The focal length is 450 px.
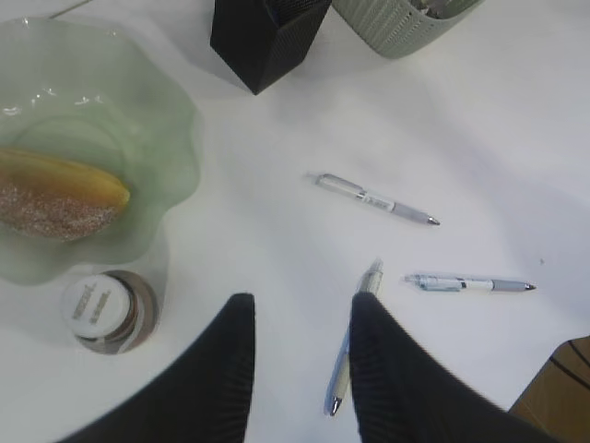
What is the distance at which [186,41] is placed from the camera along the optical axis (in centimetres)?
46.0

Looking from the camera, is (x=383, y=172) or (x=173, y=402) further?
(x=383, y=172)

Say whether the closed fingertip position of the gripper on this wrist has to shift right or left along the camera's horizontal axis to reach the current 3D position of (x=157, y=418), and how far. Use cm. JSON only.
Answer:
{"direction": "left", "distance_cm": 2.3}

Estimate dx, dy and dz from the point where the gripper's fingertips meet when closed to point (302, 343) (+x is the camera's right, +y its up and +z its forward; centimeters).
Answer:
(0.4, -9.3, 29.4)

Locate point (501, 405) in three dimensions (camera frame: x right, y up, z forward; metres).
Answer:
(0.203, -0.196, 0.451)

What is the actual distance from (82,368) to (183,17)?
0.34 metres

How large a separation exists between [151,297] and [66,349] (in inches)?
4.35

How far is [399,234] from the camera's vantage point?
0.47 m

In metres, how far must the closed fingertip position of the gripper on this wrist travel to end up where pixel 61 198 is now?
0.28

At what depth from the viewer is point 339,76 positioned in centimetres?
49.8

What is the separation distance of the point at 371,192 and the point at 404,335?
0.38 metres

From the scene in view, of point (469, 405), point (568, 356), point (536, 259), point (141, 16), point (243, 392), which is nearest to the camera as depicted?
point (469, 405)

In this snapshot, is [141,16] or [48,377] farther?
[141,16]

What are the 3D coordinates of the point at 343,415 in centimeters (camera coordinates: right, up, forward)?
(4.2, -18.7, 40.9)

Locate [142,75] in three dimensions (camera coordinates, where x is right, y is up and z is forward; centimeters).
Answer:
(-13.3, 11.3, 39.5)

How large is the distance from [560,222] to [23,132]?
559 millimetres

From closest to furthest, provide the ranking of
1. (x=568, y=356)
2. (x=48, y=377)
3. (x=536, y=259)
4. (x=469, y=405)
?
(x=469, y=405) → (x=48, y=377) → (x=536, y=259) → (x=568, y=356)

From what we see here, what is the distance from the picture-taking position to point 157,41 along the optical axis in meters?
0.45

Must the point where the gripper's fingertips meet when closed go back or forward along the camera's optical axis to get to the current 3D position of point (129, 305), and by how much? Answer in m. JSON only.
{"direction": "forward", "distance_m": 0.129}

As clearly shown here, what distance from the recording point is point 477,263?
0.48 meters

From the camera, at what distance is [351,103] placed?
0.49 meters

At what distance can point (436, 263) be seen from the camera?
470 millimetres

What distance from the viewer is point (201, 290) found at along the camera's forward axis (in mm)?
404

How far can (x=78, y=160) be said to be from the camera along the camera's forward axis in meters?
0.40

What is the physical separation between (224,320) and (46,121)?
0.38 m

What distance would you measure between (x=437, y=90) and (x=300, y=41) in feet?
0.62

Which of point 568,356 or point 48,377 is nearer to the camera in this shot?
point 48,377
